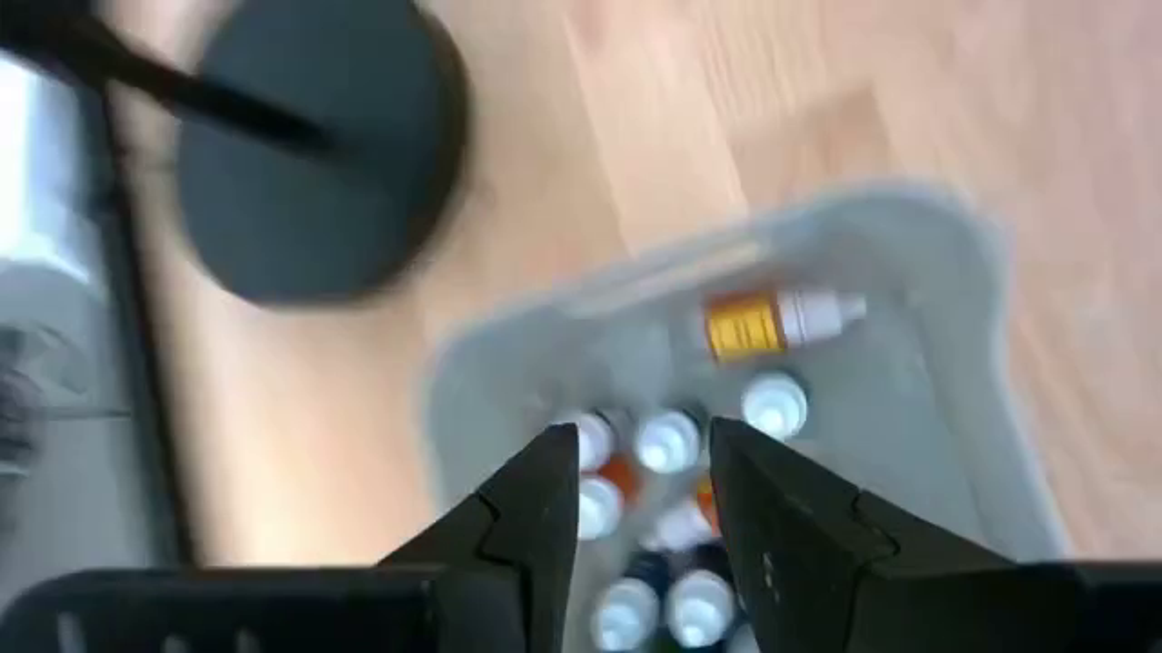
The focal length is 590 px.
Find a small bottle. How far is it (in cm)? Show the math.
Location: (670, 438)
Edges: (668, 412), (668, 472)
Apparent span = 472 - 412 = 60 px
Actual span: about 1.9 cm
Distance = focal length * actual span / apparent span = 590 * 1.9 / 60 = 18.7 cm
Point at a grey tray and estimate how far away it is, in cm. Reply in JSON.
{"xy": [917, 245], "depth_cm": 17.1}
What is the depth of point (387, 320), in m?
0.239
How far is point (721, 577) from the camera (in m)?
0.172
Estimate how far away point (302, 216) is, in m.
0.220
